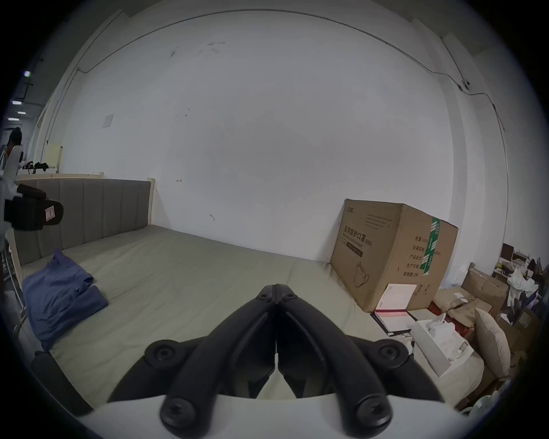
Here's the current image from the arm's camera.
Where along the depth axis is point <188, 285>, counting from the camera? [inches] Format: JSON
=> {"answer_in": 21.3}
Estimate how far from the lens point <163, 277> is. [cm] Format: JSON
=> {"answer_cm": 53.6}
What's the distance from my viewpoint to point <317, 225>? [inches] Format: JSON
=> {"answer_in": 44.9}
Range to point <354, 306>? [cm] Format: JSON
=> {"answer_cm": 61.3}
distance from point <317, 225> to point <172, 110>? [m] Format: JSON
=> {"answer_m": 1.545}
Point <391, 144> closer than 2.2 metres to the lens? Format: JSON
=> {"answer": true}
